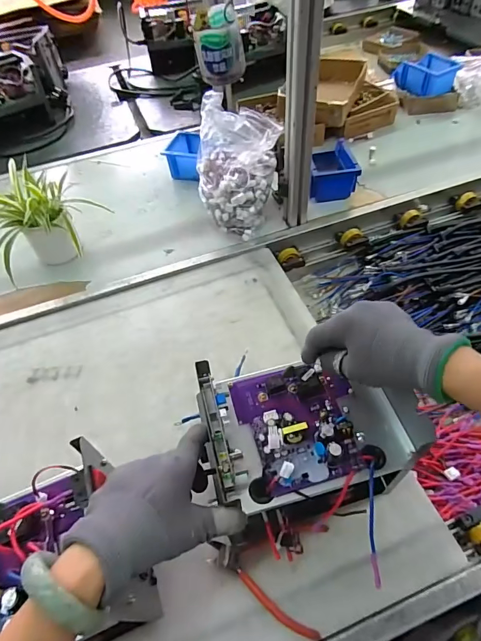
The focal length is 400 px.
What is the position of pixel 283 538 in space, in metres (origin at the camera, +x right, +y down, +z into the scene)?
(0.048, 0.247, 0.448)

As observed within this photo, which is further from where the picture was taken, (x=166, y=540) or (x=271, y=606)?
(x=271, y=606)

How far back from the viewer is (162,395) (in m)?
0.624

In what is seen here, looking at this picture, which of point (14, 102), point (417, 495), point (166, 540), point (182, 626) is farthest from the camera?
point (14, 102)

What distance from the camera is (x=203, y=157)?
76.5 centimetres

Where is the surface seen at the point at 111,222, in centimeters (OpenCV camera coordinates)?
(-28.8, -21.9, 88.4)

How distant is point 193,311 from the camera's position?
716mm

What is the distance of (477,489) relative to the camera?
553mm

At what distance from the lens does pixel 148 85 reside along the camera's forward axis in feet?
4.325

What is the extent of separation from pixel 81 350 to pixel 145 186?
1.520 feet

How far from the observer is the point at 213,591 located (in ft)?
1.510

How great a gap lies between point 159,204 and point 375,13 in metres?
1.454

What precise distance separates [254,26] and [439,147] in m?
0.699

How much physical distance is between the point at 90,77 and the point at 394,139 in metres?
1.043

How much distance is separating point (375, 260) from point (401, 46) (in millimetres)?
1135

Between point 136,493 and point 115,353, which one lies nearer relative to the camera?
point 136,493

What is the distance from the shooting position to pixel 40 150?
1.101m

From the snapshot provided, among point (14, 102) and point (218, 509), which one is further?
point (14, 102)

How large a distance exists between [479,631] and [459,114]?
1144 mm

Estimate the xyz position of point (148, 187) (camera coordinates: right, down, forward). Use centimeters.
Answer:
(-22.4, -32.1, 95.8)

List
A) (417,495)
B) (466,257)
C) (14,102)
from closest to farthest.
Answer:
(417,495), (466,257), (14,102)

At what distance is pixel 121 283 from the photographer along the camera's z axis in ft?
2.536

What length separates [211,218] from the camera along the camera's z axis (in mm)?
838
